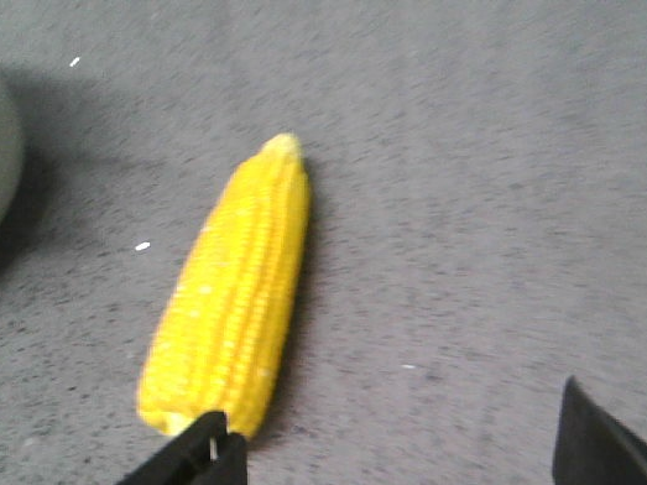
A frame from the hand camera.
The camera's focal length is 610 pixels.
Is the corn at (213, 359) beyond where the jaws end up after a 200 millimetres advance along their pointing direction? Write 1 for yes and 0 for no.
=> 0
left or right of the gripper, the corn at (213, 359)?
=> left
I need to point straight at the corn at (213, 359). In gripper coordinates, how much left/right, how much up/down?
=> 71 millimetres left; 42 millimetres down
